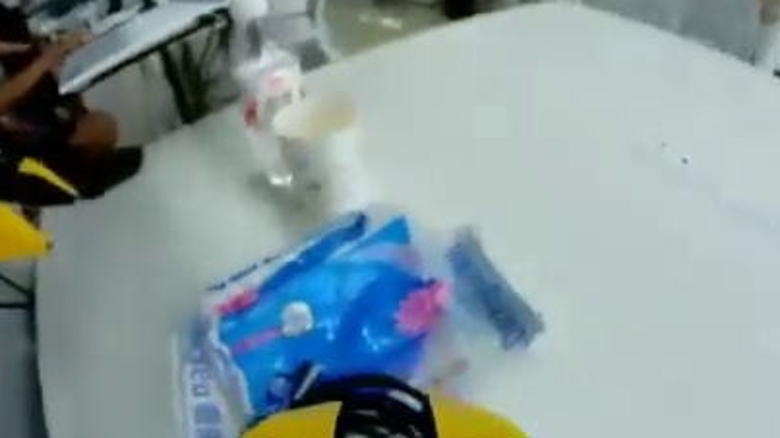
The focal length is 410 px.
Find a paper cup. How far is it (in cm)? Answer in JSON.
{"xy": [333, 157], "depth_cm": 28.9}
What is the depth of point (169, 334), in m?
0.261
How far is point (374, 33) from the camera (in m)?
3.094
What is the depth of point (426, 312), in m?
0.224
